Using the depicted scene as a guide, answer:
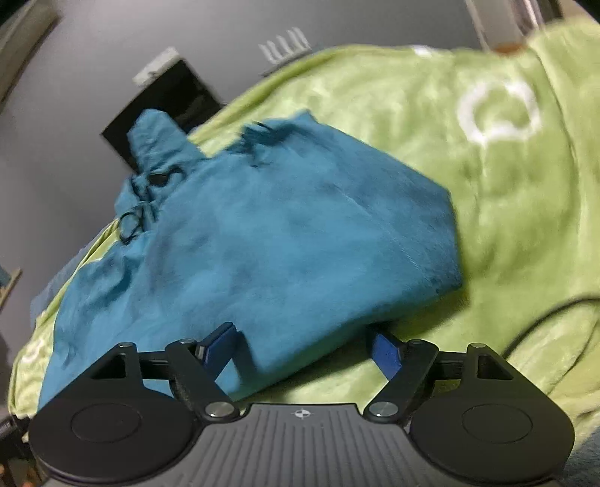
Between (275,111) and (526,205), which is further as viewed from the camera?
(275,111)

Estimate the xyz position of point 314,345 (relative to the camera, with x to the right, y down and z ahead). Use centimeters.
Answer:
(0.7, 4.3, 14.2)

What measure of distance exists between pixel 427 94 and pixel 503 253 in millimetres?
227

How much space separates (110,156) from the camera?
173.6cm

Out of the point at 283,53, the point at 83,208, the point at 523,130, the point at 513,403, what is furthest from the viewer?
the point at 83,208

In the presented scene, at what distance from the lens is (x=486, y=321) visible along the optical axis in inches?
5.13

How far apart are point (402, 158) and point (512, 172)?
10.2 cm

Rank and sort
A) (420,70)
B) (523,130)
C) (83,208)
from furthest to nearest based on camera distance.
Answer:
(83,208) → (420,70) → (523,130)

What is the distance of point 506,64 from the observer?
0.718 feet

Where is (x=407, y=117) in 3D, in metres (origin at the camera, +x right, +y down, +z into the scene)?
(0.116, -0.157, 0.268)

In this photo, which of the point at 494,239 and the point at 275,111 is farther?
the point at 275,111

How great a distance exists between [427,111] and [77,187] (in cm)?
259.2

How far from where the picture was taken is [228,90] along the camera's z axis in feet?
5.30

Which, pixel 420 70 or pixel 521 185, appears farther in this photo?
pixel 420 70

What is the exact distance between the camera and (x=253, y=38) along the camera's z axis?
1.41 metres

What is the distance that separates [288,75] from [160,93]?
4.400 ft

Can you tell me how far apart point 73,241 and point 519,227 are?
118.17 inches

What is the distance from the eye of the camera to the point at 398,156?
242 mm

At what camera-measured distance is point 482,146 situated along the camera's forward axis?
0.19 metres

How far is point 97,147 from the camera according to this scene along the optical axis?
166.7 centimetres

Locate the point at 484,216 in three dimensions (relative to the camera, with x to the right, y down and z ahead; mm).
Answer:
(126, -31, 165)

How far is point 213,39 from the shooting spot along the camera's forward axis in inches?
54.13

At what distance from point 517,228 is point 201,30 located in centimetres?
206.1
